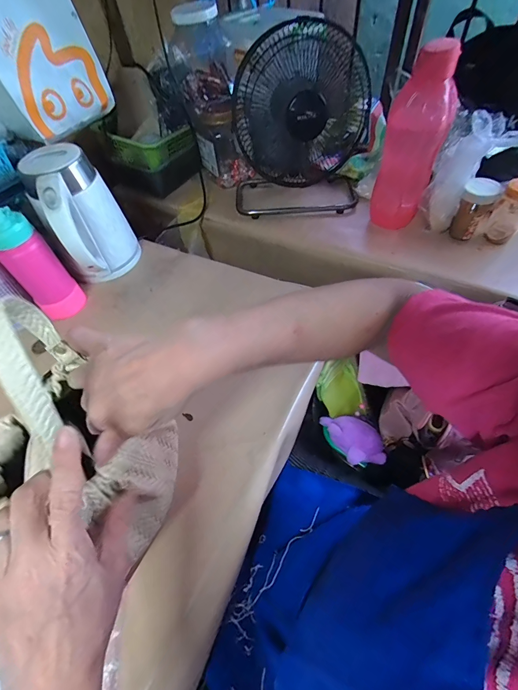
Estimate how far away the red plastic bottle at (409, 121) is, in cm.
62.9
